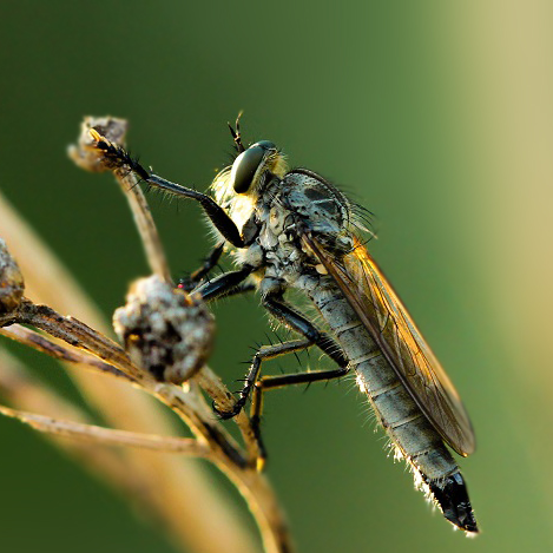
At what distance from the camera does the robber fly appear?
~4.9 centimeters

